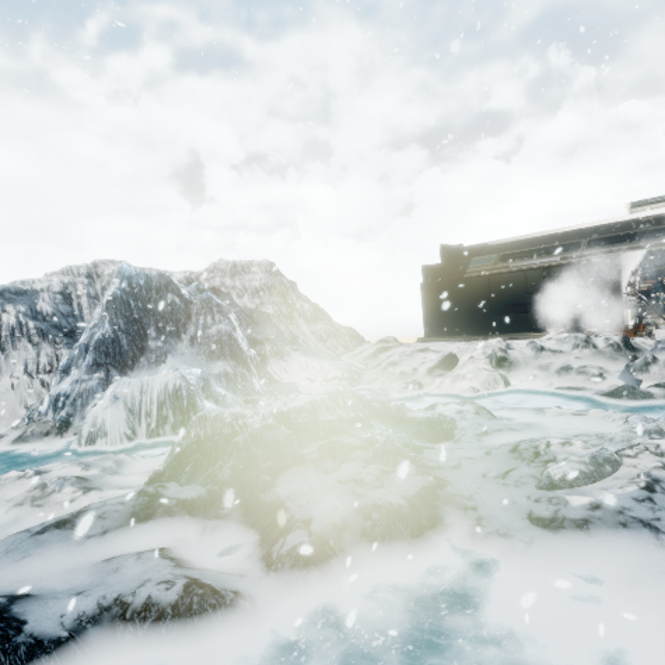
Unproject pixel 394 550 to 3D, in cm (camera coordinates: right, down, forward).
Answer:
(64, 226, 457)

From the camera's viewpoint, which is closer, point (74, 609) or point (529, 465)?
point (74, 609)

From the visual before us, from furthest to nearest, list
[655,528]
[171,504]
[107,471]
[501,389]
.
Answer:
[501,389] → [107,471] → [171,504] → [655,528]

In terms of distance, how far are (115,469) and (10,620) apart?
184 inches

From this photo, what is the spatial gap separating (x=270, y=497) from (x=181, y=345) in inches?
448

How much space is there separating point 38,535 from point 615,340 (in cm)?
1426

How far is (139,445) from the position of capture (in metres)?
10.3

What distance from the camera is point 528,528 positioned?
4650 millimetres

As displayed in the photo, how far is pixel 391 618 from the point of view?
3.90 meters

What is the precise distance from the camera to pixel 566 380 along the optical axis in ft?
40.3

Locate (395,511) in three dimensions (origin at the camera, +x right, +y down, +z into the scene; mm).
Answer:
(701, 1999, 4930)

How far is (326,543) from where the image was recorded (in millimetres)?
4580

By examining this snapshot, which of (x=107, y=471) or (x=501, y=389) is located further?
(x=501, y=389)

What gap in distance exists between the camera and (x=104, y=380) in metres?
13.5

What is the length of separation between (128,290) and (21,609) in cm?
1456

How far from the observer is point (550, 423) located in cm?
883

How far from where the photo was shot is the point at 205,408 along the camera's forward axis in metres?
11.5

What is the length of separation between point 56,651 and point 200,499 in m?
2.55

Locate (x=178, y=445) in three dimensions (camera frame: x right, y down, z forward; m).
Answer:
(-2.40, 1.79, 7.02)

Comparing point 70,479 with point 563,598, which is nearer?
point 563,598

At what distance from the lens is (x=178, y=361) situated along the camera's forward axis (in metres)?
14.7

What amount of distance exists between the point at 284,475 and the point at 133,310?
1245 cm

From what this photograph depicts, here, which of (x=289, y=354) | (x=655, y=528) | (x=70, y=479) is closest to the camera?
(x=655, y=528)
